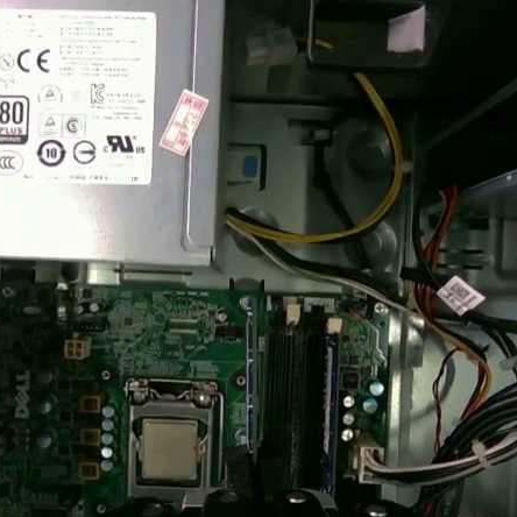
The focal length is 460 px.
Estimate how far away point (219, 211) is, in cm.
12.3
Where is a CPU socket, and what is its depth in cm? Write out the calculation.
Pixel: (176, 416)
Edges: (129, 439), (220, 439)
Size in the image = 220 - 129 = 91 px
Physical size: about 4.9 cm
Depth = focal length * physical size / size in the image = 460 * 4.9 / 91 = 24.8 cm
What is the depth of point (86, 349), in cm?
25.1
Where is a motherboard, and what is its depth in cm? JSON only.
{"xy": [101, 396], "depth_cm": 25.2}
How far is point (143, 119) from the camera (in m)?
0.112
